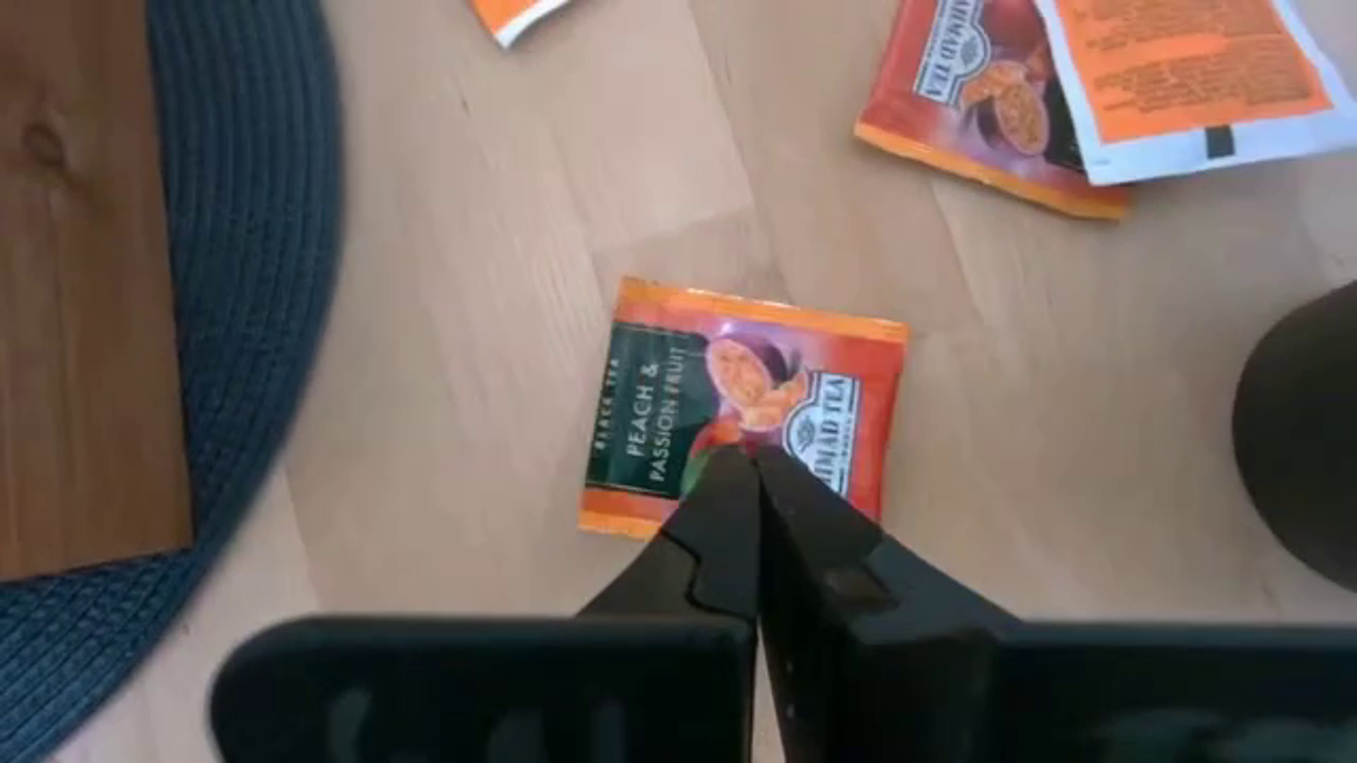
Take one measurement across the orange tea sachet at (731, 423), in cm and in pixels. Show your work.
True size ≈ 7.4 cm
Endpoints: (599, 402), (886, 449)
Size in the image = √((886 − 599)² + (449 − 402)²) = 291 px
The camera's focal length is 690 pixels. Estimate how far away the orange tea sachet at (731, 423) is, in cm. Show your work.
Depth = focal length × true size ÷ size in the image = 690 × 7.4 ÷ 291 = 17.5 cm
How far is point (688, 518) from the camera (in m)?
0.080
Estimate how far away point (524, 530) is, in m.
0.175
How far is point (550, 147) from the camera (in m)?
0.188
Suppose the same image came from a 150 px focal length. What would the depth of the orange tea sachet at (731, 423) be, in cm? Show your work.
Depth = focal length × true size ÷ size in the image = 150 × 7.4 ÷ 291 = 3.8 cm
